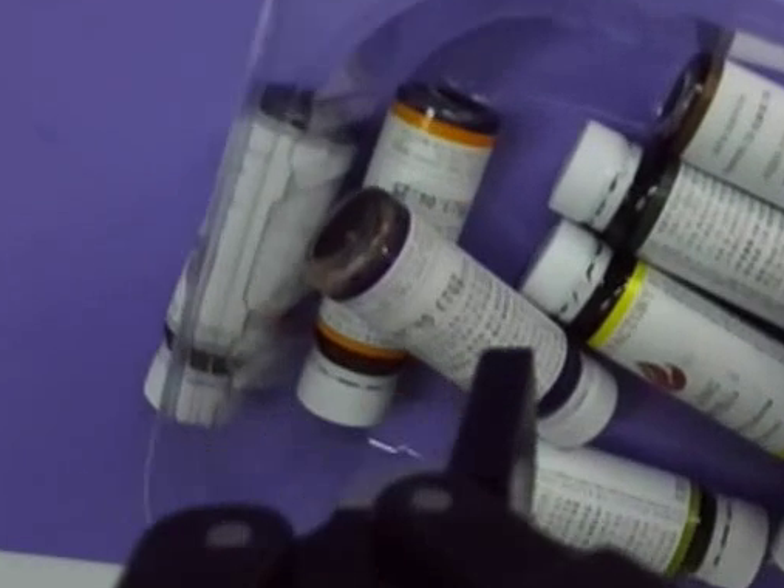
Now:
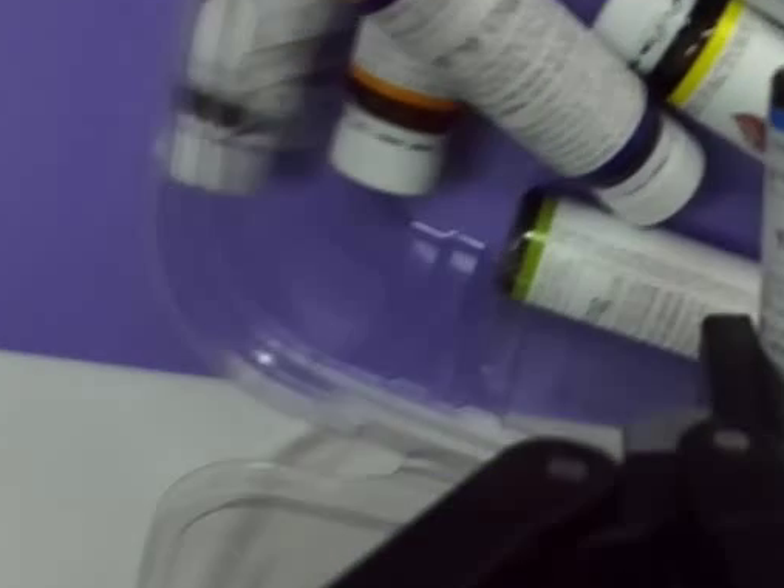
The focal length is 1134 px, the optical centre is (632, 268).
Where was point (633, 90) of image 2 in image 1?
[557, 341]
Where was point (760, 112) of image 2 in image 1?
[664, 360]
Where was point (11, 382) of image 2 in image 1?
[4, 581]
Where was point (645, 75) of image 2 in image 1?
[566, 325]
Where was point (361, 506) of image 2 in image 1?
out of view
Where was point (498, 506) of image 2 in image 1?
on the gripper
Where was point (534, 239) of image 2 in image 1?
hidden
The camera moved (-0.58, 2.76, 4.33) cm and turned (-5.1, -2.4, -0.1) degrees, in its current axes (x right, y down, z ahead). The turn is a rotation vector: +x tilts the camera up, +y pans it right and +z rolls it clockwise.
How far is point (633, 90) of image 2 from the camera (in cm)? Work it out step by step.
Same point in image 1: (557, 341)
Lens distortion: small
Without the rotation = (557, 341) rotated by (5.1, 2.4, 0.1) degrees = (605, 240)
Disparity in y = 240 - 90 = 150 px
Pixels from centre = 240 - 268 = -28 px
Depth = (focal length × move down - pixels from centre × move ahead) / disparity = (1134 × 2.76 - (-28) × 4.33) / 150 = (3129.84 - (-121.24)) / 150 = 3251.08 / 150 = 21.7 cm
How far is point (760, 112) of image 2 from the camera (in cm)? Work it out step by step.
Same point in image 1: (664, 360)
Lens distortion: small
Without the rotation = (664, 360) rotated by (5.1, 2.4, 0.1) degrees = (711, 259)
Disparity in y = 259 - 112 = 147 px
Pixels from centre = 259 - 268 = -9 px
Depth = (focal length × move down - pixels from centre × move ahead) / disparity = (1134 × 2.76 - (-9) × 4.33) / 147 = (3129.84 - (-38.97)) / 147 = 3168.81 / 147 = 21.6 cm
